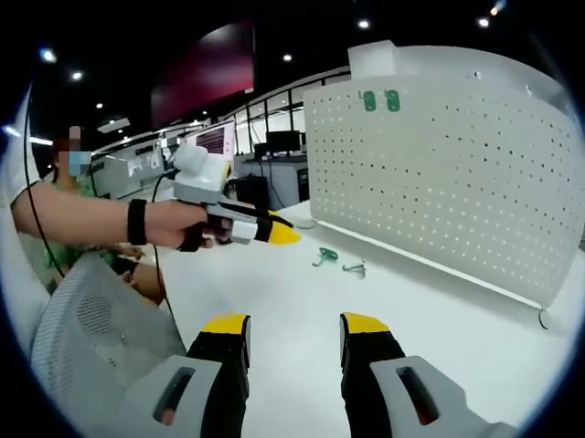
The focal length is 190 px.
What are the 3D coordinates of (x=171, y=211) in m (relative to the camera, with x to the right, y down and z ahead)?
(-0.156, -0.019, 0.207)

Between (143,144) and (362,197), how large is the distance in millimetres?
6631

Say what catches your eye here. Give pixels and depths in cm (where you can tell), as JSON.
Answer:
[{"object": "loose hooks", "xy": [326, 255], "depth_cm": 39.2}, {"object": "pegboard", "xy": [457, 182], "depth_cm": 24.0}, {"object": "seated person", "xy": [84, 254]}]

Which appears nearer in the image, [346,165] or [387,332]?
[387,332]

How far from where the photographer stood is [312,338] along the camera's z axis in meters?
0.225

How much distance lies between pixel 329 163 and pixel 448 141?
0.931 ft

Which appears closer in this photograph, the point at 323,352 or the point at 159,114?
the point at 323,352

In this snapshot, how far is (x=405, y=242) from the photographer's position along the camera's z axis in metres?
0.362

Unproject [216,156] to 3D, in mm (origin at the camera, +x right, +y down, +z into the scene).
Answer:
(-99, -87, 217)

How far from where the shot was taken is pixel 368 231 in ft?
1.410

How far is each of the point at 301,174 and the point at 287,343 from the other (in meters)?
2.156

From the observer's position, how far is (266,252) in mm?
432

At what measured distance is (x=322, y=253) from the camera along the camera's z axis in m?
0.405

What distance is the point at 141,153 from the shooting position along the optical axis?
13.868 feet

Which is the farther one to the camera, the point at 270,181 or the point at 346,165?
the point at 270,181

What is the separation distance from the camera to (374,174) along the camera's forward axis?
0.370 m

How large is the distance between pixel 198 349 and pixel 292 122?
16.054 ft

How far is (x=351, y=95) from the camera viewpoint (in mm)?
330
